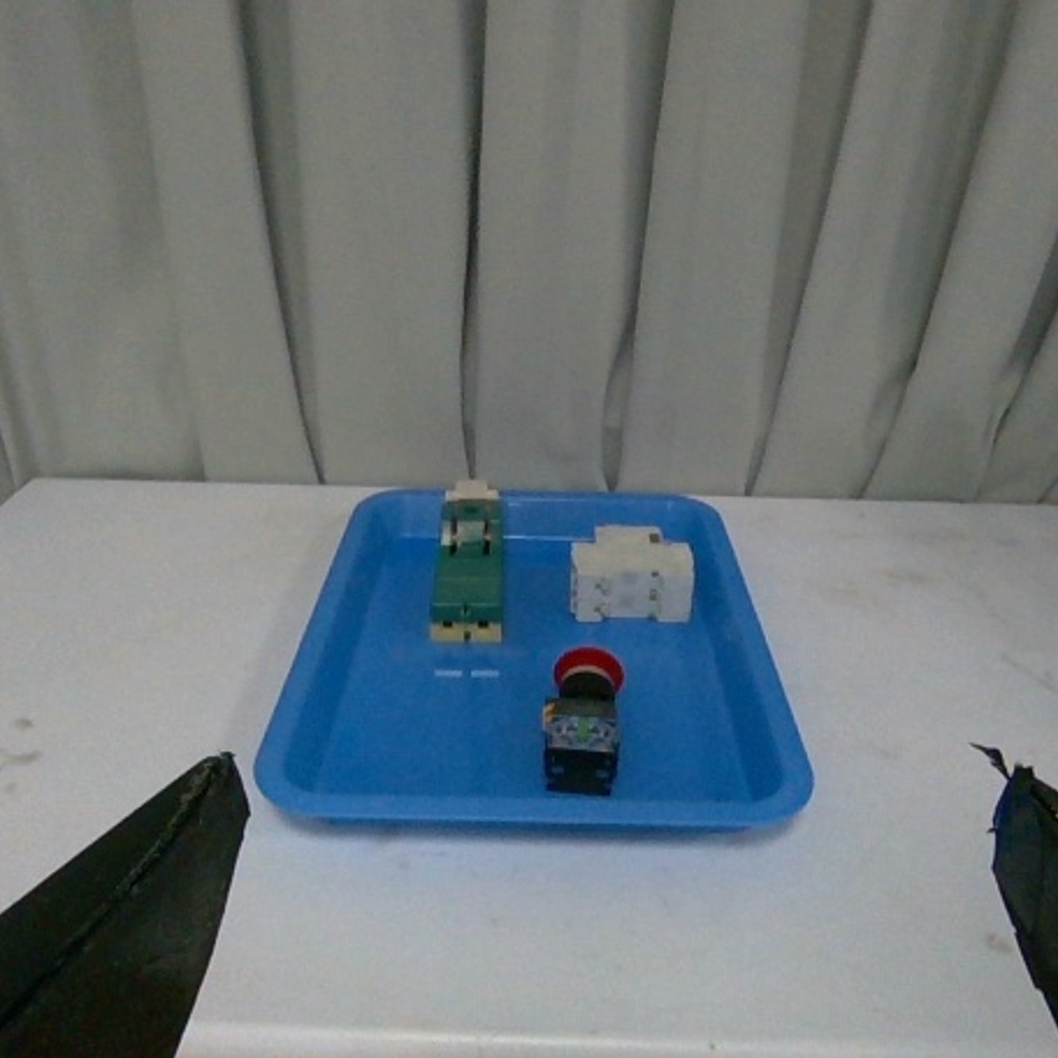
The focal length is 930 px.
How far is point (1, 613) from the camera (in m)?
0.595
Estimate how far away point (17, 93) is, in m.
0.603
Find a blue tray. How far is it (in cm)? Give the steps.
Pixel: (395, 725)
Opposite edges: (297, 654), (773, 664)
Span in pixels = √((773 − 297)² + (664 − 654)²) = 476 px
Actual span ≈ 26.1 cm
Depth = focal length × actual span ÷ span in pixels = 930 × 26.1 ÷ 476 = 51.0 cm
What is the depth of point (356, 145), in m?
0.601
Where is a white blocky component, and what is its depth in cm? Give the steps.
Pixel: (627, 574)
Opposite edges: (571, 574), (692, 574)
Span in pixels = 692 − 571 = 121 px
Actual span ≈ 7.5 cm
Depth = focal length × actual span ÷ span in pixels = 930 × 7.5 ÷ 121 = 57.6 cm
